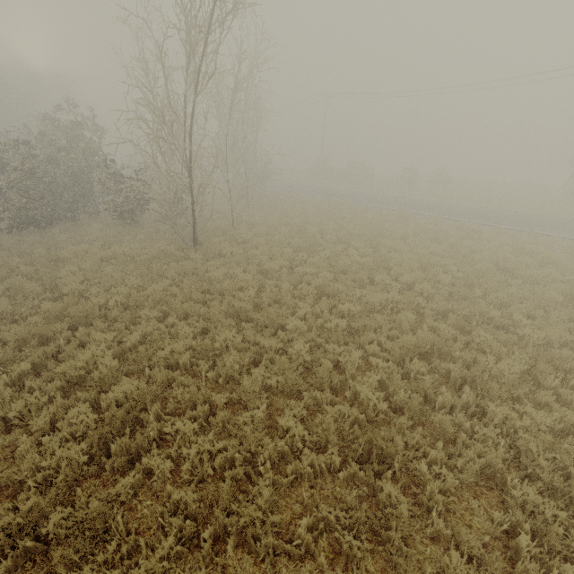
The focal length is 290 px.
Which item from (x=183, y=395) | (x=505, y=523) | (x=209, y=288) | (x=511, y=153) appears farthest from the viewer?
(x=511, y=153)

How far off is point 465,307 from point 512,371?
319 cm

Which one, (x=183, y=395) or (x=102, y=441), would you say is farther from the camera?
(x=183, y=395)

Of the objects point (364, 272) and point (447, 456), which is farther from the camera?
point (364, 272)

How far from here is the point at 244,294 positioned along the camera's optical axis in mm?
9250

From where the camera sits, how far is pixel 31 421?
5.06 m

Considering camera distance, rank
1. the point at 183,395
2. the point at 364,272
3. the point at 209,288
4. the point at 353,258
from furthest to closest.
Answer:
the point at 353,258 > the point at 364,272 > the point at 209,288 > the point at 183,395

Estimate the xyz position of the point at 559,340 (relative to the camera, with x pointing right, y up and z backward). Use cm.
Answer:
(677, -133, -714)

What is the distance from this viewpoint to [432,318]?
8.59 m

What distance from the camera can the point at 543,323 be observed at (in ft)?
26.8

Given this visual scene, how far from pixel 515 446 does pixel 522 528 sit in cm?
150

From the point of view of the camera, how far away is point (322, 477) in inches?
179

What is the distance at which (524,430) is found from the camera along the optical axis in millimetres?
4605

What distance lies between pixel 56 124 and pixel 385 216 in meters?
23.0

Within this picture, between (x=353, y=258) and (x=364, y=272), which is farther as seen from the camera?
(x=353, y=258)

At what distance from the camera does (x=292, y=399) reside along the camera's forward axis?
5.52 metres

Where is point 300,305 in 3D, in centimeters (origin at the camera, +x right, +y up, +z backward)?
(43, -57, -883)

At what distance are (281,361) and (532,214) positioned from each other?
2517cm

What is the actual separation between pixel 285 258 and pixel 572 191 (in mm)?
33945

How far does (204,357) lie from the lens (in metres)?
6.82

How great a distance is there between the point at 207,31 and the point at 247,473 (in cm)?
1243
